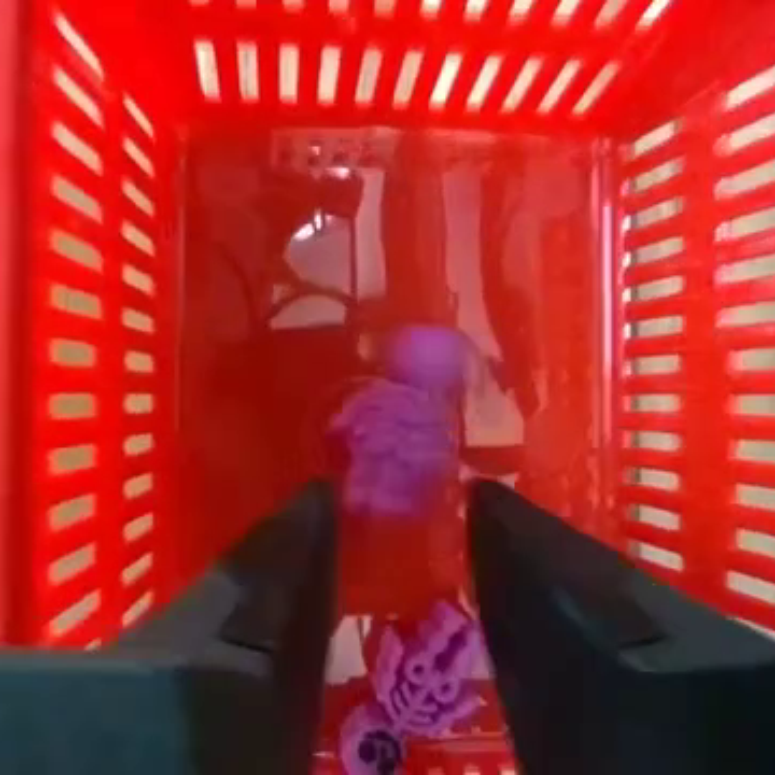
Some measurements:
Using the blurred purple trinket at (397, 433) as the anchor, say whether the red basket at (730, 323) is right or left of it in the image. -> right
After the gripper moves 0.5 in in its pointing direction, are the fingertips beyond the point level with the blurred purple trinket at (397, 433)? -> no
